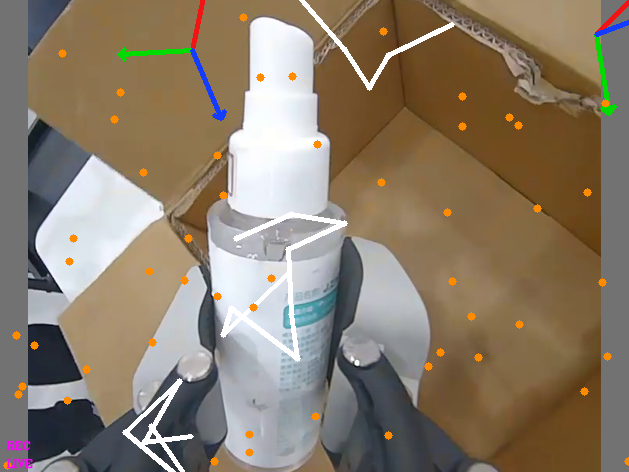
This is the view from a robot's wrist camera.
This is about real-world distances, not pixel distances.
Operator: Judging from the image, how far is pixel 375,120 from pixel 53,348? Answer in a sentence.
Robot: Taking depth into account, pixel 375,120 and pixel 53,348 are 91.5 cm apart.
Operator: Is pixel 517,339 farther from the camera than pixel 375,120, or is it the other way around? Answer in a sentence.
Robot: Of pixel 517,339 and pixel 375,120, the one farther from the camera is pixel 375,120.
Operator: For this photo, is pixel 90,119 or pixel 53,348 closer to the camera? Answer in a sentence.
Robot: Of pixel 90,119 and pixel 53,348, the shallower in depth is pixel 90,119.
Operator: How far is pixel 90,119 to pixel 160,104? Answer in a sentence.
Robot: The segment joining pixel 90,119 and pixel 160,104 has a length of 4.2 cm.
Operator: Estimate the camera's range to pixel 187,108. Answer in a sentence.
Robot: Seen from the camera, pixel 187,108 lies at a depth of 24.5 cm.
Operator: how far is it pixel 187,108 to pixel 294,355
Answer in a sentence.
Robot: Pixel 187,108 and pixel 294,355 sit about 19.8 cm from each other.
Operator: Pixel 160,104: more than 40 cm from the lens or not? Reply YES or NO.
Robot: NO
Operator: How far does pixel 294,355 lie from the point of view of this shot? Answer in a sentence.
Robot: From the viewpoint of this photo, pixel 294,355 is 10.5 cm away.
